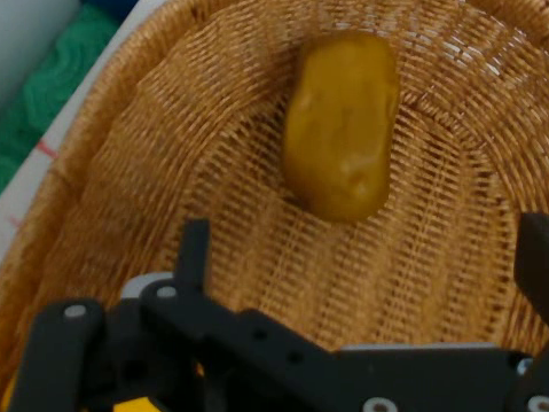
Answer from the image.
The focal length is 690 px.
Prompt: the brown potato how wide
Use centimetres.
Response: 4.9

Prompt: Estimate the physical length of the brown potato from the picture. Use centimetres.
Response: 9.2

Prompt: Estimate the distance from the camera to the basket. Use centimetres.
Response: 34.8

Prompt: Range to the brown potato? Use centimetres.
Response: 31.6

